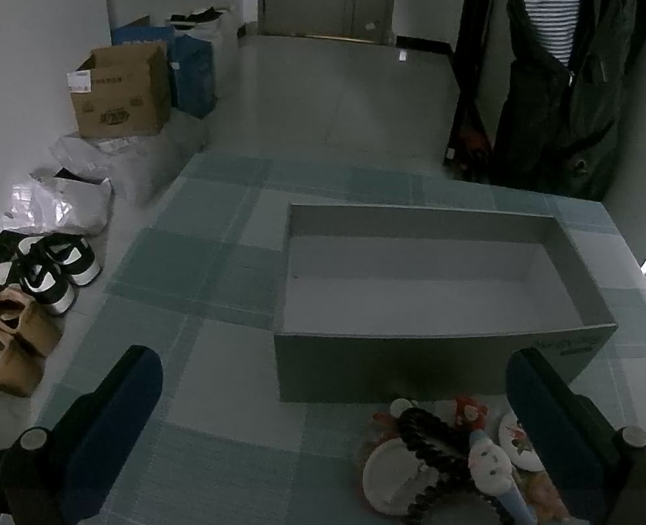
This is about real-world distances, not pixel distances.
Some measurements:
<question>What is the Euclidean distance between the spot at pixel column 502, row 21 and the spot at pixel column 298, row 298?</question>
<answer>1.188 metres.</answer>
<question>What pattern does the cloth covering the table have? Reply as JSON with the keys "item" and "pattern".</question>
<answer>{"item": "tablecloth", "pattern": "checked"}</answer>
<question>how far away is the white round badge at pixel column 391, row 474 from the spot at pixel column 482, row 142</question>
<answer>1.193 metres.</answer>
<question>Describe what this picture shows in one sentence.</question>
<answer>Two dark gripper fingers reach over a cloth-covered table holding an open empty box and a small heap of trinkets, with shoes, bags and boxes on the floor beside it.</answer>
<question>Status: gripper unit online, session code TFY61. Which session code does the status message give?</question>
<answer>Session code TFY61</answer>
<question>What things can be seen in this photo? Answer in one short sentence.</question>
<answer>There is an open empty box, a pile of small trinkets, a checked tablecloth, shoes, cardboard boxes, plastic bags, hanging clothes and two dark gripper fingers.</answer>
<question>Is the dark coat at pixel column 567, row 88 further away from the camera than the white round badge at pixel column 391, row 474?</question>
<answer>Yes.</answer>
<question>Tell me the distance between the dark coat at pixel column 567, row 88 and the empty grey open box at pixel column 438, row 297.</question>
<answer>0.387 metres.</answer>
